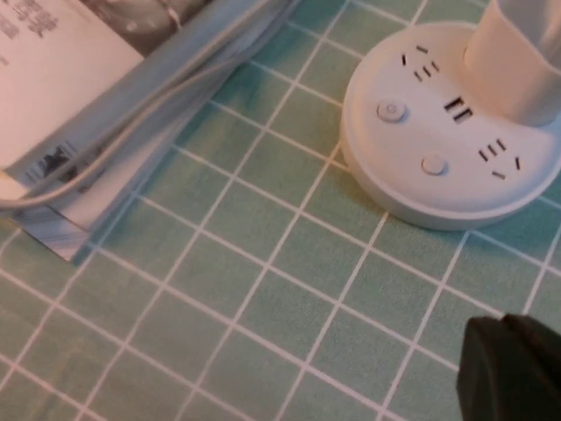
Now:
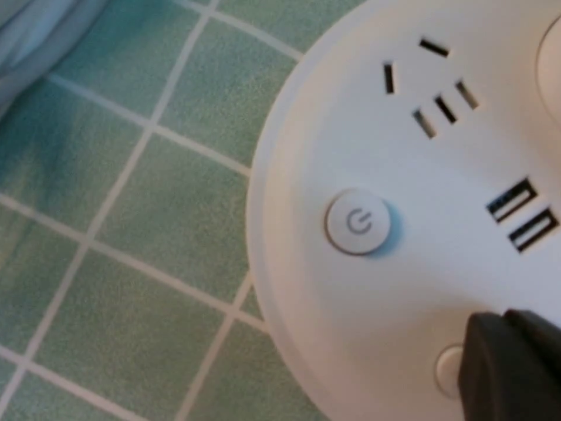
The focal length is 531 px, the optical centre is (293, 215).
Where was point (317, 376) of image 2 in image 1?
[373, 167]
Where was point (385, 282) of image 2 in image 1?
[401, 131]
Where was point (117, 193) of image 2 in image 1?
[279, 109]
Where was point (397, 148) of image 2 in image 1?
[407, 82]
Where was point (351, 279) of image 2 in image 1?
[388, 129]
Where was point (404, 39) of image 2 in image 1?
[410, 46]
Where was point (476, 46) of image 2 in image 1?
[439, 48]
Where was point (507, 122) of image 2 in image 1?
[451, 76]
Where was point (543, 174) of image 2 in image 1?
[466, 95]
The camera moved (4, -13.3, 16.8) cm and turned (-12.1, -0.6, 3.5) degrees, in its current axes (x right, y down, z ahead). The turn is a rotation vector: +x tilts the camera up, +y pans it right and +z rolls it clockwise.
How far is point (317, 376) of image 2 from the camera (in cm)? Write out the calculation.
In image 1: (373, 167)
Lens distortion: small
Without the rotation = (373, 167) rotated by (12.1, 0.6, -3.5) degrees = (376, 45)
Parallax in y = 45 - 376 = -331 px
Pixels from centre = 45 - 215 = -170 px
Depth = (focal length * move down - pixels from centre * move ahead) / parallax = (531 * (-13.3) - (-170) * 16.8) / (-331) = (-7062.3 - (-2856)) / (-331) = -4206.3 / (-331) = 12.7 cm
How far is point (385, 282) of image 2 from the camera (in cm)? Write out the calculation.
In image 1: (401, 131)
Lens distortion: small
Without the rotation = (401, 131) rotated by (12.1, 0.6, -3.5) degrees = (404, 3)
Parallax in y = 3 - 282 = -279 px
Pixels from centre = 3 - 215 = -212 px
Depth = (focal length * move down - pixels from centre * move ahead) / parallax = (531 * (-13.3) - (-212) * 16.8) / (-279) = (-7062.3 - (-3561.6)) / (-279) = -3500.7 / (-279) = 12.5 cm
